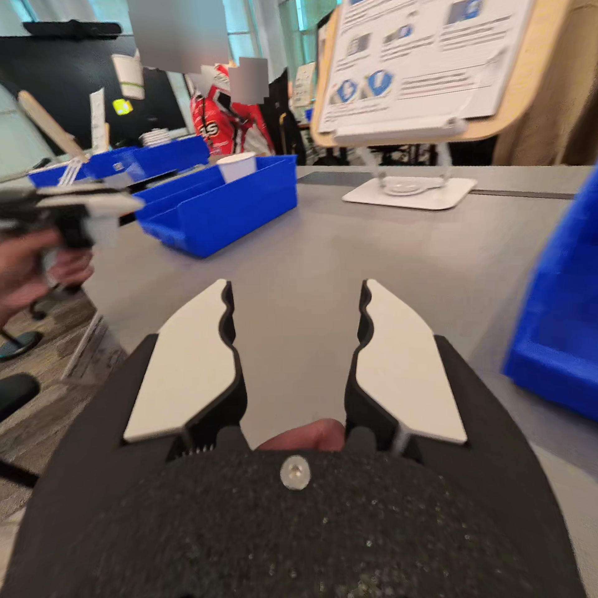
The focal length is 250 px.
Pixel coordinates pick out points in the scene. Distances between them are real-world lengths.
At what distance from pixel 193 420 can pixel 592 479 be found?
0.708ft

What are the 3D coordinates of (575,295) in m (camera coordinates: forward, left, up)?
(0.239, -0.263, 0.003)

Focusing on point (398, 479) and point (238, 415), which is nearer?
point (398, 479)

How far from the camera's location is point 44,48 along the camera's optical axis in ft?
8.381

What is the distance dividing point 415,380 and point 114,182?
1.489 m

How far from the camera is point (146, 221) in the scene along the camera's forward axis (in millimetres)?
517

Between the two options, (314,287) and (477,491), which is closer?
(477,491)

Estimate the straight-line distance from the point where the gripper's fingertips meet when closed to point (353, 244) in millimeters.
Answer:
279

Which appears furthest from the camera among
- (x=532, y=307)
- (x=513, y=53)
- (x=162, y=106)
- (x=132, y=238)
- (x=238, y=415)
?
(x=162, y=106)

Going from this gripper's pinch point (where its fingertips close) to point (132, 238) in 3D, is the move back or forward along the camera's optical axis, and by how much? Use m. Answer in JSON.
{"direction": "forward", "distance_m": 0.466}

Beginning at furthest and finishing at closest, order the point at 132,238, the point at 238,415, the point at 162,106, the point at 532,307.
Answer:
the point at 162,106
the point at 132,238
the point at 532,307
the point at 238,415

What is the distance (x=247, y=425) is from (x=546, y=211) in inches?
19.60

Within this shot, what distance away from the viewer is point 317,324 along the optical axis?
10.67 inches

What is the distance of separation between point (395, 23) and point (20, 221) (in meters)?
0.561

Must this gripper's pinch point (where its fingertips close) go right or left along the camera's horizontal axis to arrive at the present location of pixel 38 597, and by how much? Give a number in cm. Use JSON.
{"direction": "left", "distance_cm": 3.9}

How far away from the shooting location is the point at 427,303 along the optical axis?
0.267m

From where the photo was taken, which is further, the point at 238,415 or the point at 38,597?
the point at 238,415

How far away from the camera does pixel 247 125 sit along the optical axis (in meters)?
1.277

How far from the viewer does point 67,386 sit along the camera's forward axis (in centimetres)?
128.5

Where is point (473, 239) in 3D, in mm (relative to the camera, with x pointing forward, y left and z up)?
(347, -241, 82)

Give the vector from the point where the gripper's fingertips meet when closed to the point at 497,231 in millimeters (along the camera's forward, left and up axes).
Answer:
(209, -280, 85)

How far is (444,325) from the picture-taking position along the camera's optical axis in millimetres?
240

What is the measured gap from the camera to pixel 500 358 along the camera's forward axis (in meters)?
0.204

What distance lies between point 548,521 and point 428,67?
1.672 ft

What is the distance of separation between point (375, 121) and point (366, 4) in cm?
18.9

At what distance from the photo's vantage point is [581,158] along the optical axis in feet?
4.482

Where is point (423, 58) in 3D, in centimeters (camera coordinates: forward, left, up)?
(36.4, -18.0, 34.8)
